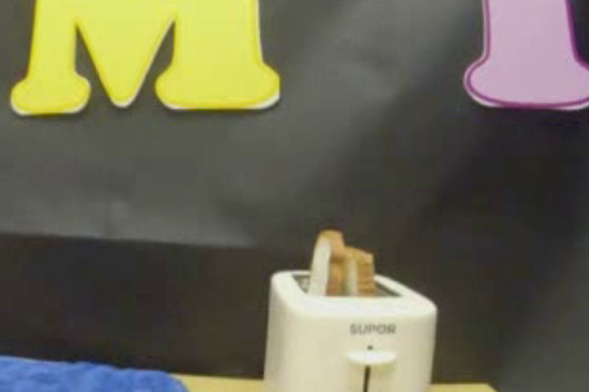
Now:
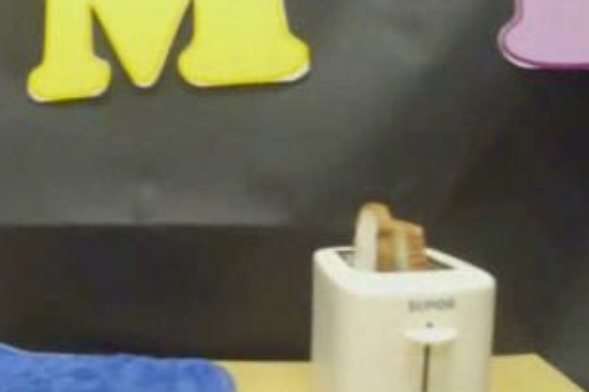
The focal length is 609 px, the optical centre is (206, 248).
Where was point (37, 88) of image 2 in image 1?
[19, 101]
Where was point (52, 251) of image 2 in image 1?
[22, 259]
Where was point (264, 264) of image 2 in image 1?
[225, 283]
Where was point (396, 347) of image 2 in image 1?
[339, 367]
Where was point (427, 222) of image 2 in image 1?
[379, 251]
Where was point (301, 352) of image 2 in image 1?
[254, 369]
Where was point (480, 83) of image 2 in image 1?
[444, 119]
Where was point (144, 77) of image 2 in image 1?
[122, 96]
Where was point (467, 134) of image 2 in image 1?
[428, 168]
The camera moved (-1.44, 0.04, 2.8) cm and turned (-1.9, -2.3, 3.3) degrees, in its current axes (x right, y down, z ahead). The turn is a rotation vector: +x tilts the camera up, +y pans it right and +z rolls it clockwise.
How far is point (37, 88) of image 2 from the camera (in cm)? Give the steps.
In image 1: (19, 101)
Lens distortion: too large to triangulate
Depth by eye ≈ 74.1 cm
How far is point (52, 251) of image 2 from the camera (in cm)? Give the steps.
In image 1: (22, 259)
Lens distortion: small
Without the rotation = (22, 259) rotated by (1.9, 2.3, -3.3) degrees = (49, 249)
Parallax in x = 49 − 52 = -3 px, too small to triangulate
Depth by eye ≈ 73.9 cm
